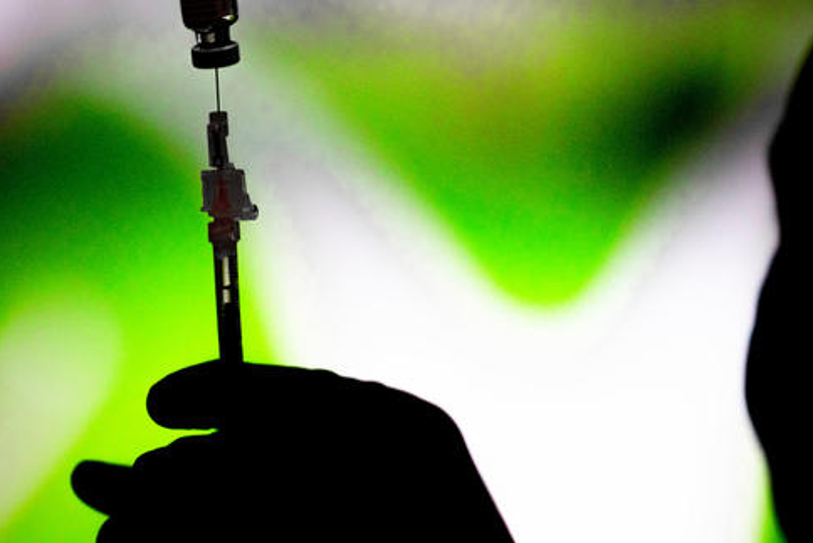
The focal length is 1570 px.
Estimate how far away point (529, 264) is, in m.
0.522
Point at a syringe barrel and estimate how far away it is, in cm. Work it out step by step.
Position in the image: (227, 300)
Edge pixels: (212, 224), (232, 362)
Size in pixels = √((232 − 212)² + (362 − 224)²) = 139 px
Actual size ≈ 4.1 cm
Distance = focal length × actual size ÷ size in pixels = 1570 × 4.1 ÷ 139 = 46.3 cm
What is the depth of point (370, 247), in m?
0.512
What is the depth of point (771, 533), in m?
0.559
